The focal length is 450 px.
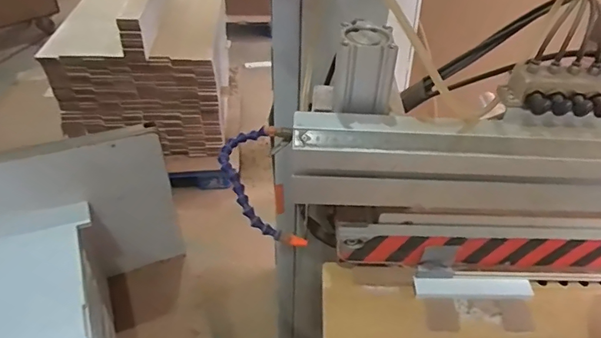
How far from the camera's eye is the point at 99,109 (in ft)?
6.090

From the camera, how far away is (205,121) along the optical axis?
1.979m

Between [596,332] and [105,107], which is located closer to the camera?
[596,332]

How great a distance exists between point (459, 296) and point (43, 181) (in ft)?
2.461

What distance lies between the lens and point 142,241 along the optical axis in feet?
3.392

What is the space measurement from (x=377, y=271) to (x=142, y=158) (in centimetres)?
53.2

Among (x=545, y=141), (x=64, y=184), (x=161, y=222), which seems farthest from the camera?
(x=161, y=222)

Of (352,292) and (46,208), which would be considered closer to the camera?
(352,292)

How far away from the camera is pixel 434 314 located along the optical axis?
0.586m

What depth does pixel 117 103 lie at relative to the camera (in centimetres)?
182.6

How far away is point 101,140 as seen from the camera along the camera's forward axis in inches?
33.74

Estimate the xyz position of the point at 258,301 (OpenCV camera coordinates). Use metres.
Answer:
(-0.149, 0.477, 1.628)

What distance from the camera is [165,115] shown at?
1.880 m

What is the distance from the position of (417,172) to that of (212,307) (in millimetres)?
1321

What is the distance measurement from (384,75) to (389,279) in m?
0.291

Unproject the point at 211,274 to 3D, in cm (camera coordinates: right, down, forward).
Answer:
(-33.1, 39.6, 171.5)

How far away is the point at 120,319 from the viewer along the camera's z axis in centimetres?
98.9

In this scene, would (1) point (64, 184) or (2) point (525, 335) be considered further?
(1) point (64, 184)

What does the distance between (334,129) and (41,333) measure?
0.563 meters

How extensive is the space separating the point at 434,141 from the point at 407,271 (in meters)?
0.217

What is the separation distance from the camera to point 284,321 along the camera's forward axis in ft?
4.135

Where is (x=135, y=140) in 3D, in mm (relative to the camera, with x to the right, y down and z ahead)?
(-310, -54, 881)

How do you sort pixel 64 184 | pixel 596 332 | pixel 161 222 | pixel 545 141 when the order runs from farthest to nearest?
pixel 161 222 → pixel 64 184 → pixel 596 332 → pixel 545 141
